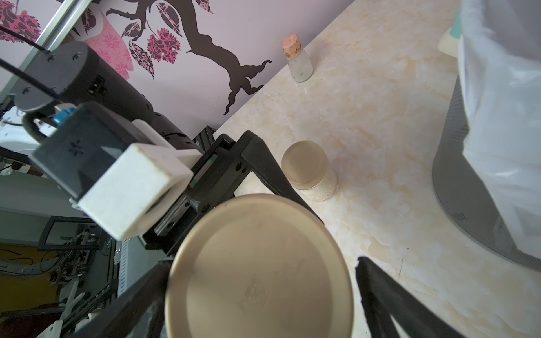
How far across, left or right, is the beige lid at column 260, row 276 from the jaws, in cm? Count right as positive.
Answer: -0.2
